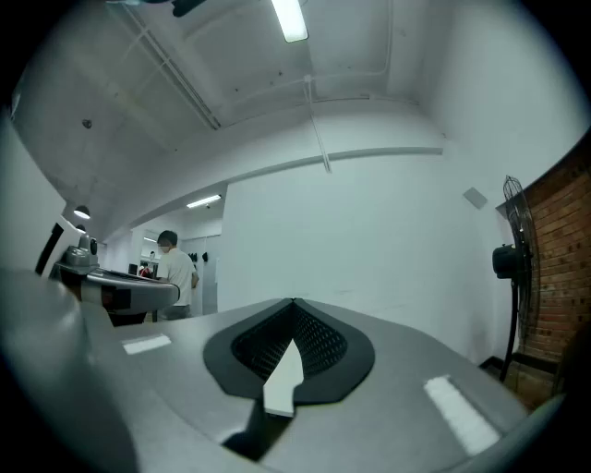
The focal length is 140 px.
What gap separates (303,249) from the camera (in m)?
0.983

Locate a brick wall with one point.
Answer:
[554,278]

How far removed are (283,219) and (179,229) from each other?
4043 millimetres

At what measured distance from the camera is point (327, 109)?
134.9cm

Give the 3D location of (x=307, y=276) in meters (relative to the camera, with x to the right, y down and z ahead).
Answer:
(0.082, 0.297, 0.919)

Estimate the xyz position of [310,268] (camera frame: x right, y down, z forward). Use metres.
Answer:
(0.102, 0.242, 0.931)

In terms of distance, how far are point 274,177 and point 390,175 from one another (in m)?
1.023

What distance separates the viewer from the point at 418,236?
0.807 m

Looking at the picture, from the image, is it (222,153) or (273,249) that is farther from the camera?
(222,153)

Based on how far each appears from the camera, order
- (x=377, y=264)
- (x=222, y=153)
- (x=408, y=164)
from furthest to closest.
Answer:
(x=222, y=153), (x=408, y=164), (x=377, y=264)

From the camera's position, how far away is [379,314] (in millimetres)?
733

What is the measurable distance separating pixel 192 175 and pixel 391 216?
2286 millimetres

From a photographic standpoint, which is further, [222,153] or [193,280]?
[222,153]

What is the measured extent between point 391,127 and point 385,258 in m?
1.358

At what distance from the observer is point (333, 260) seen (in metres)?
0.910

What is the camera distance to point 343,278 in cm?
86.1

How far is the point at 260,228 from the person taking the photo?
3.661 ft

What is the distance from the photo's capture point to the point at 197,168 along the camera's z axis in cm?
158.3
